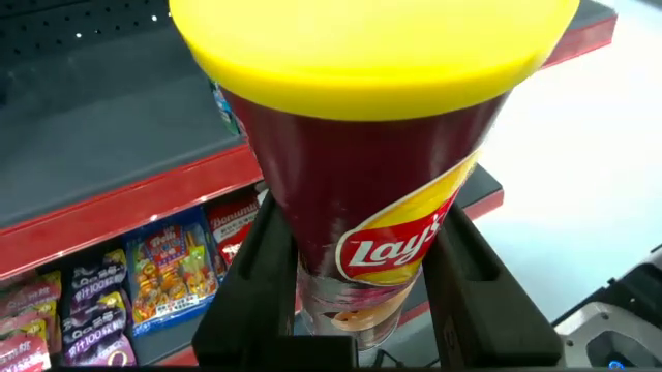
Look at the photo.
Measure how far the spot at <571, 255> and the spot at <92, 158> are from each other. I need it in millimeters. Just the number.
1526

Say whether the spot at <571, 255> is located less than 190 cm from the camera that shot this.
Yep.

